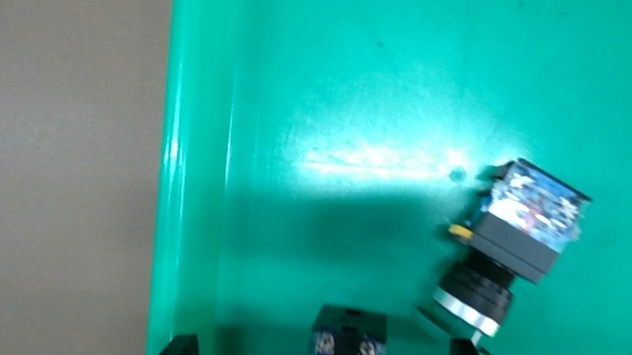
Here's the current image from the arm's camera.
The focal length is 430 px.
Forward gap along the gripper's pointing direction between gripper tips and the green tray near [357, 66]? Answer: Something like 0.046 metres.
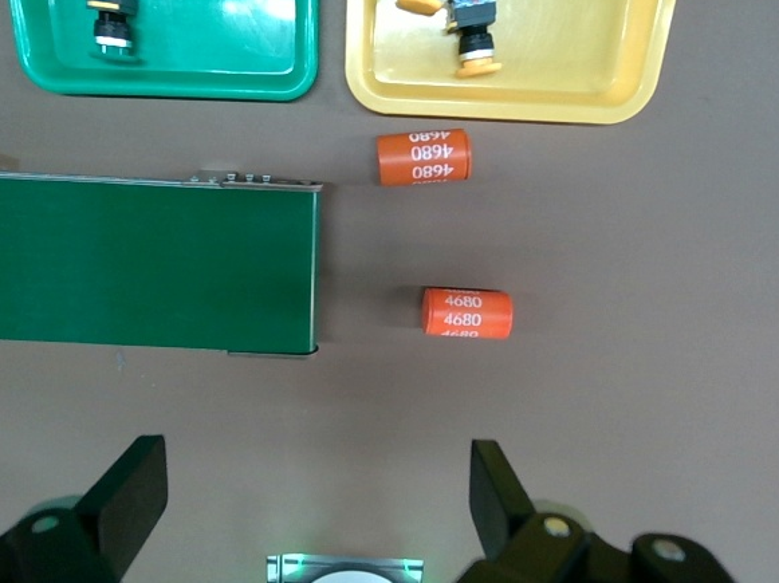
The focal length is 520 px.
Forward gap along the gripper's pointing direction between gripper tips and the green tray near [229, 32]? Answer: Something like 0.317 metres.
